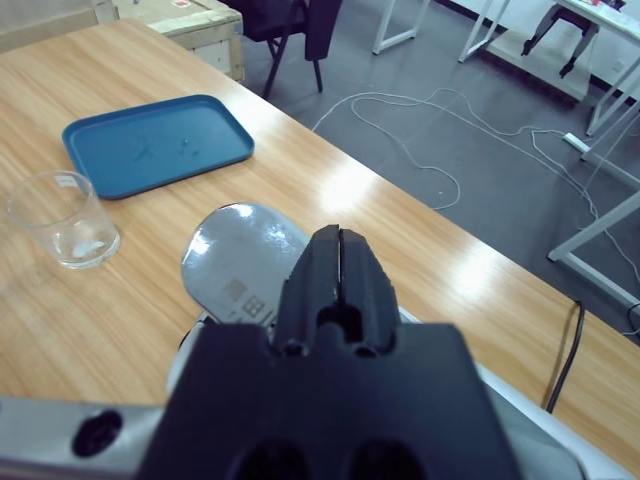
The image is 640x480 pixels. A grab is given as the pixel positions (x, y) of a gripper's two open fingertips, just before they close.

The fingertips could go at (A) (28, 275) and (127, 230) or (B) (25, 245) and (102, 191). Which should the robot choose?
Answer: B

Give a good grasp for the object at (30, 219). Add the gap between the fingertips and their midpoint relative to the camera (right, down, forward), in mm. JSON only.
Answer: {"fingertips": [[14, 238], [106, 193]], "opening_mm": 90, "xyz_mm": [-269, -41, 296]}

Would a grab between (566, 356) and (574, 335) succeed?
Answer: No

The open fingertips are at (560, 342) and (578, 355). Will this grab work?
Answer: Yes

